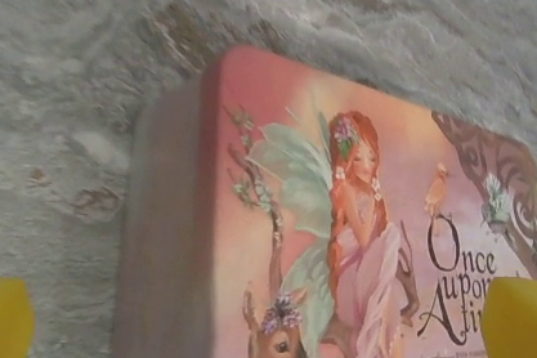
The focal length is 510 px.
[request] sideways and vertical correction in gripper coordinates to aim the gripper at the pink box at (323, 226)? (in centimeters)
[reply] In the end effector's frame, pointing the fingers straight at the pink box at (323, 226) calls for a shift of 2.8 cm to the right and 5.5 cm down.
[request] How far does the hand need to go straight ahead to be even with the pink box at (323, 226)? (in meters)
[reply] That'd be 0.095 m.
